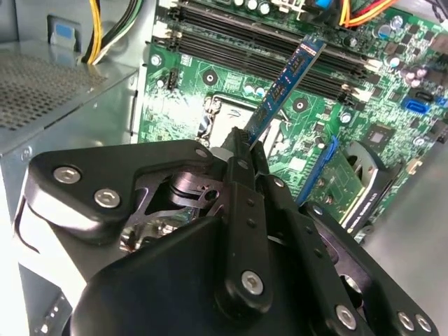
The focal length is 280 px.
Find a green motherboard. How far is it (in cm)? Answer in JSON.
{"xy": [374, 91], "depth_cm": 21.2}
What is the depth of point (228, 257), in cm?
6.9
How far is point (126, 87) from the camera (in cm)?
21.2
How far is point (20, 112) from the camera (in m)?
0.127
